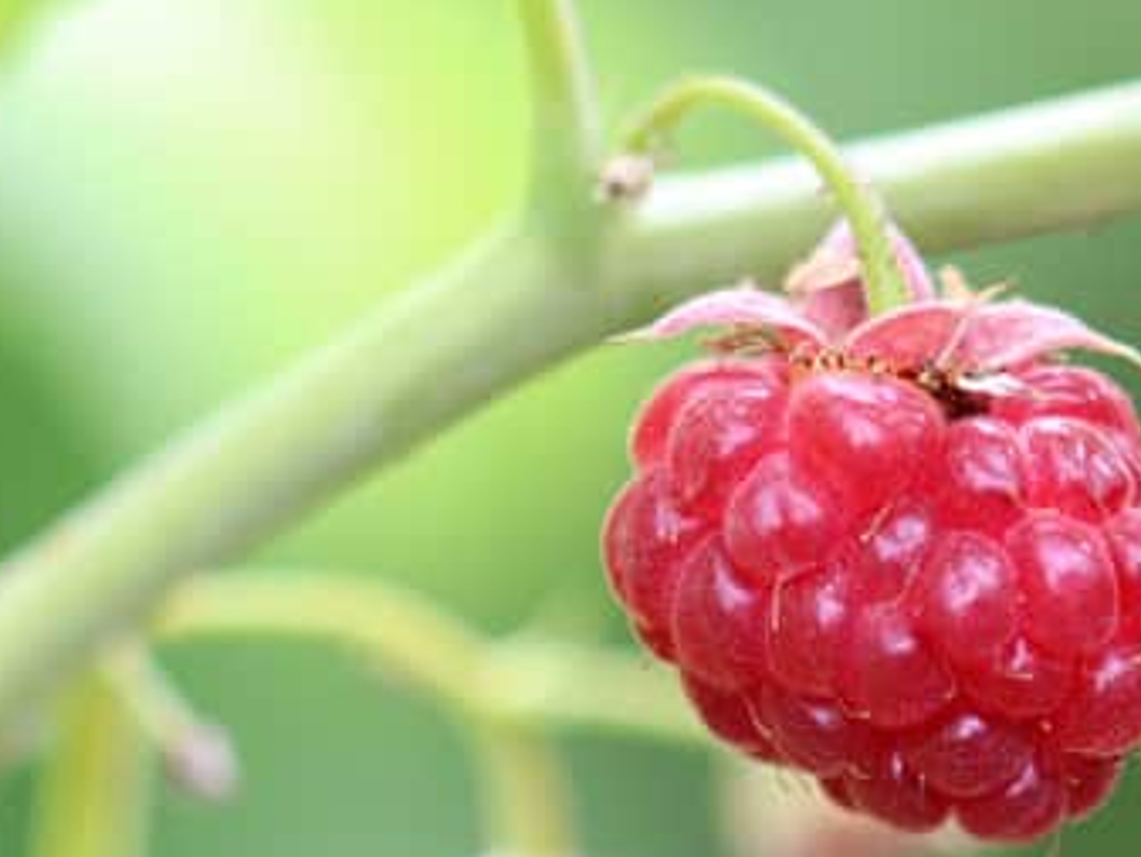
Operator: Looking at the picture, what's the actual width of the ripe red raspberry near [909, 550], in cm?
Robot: 1.7cm
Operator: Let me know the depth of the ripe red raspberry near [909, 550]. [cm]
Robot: Maybe 18.0cm.
